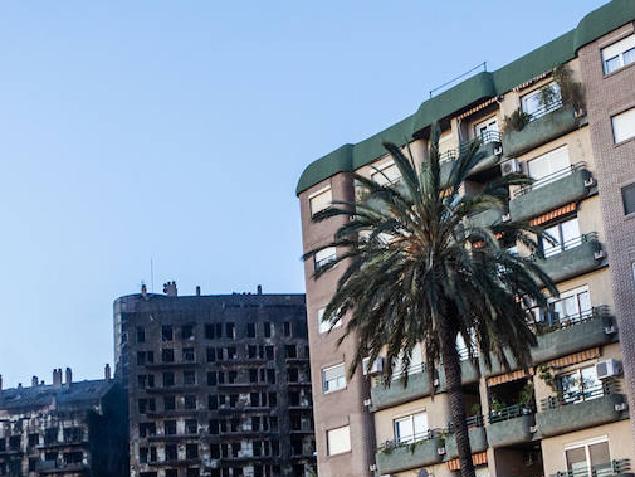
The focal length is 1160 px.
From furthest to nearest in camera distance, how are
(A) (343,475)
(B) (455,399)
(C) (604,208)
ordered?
(A) (343,475) > (C) (604,208) > (B) (455,399)

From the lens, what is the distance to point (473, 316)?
118 ft

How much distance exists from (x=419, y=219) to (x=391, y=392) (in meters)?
14.8

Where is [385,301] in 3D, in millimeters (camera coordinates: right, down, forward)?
(2183, 2034, 37172)

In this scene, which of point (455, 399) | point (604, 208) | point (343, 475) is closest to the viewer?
point (455, 399)

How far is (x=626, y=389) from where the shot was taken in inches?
1622

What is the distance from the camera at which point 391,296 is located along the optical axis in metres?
37.0

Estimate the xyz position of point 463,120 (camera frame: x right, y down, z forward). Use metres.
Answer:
(6.31, -5.07, 50.61)

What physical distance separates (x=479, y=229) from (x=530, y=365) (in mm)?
4703

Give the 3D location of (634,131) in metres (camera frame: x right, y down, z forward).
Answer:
(11.58, -3.87, 42.88)

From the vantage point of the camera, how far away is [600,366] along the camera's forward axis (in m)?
42.4

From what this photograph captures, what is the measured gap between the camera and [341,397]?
5308 cm

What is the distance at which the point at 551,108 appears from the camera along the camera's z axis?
46653 mm

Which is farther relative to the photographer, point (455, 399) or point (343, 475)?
point (343, 475)

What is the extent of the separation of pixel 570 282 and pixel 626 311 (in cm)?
332

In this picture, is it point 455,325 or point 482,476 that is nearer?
point 455,325

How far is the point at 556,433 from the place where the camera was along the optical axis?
43.1m

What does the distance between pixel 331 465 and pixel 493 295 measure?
1983 centimetres

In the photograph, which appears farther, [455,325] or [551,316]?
[551,316]

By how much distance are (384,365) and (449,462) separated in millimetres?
10988

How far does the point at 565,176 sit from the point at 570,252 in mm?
3030

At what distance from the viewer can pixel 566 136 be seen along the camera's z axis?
4590 cm

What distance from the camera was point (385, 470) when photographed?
4962cm
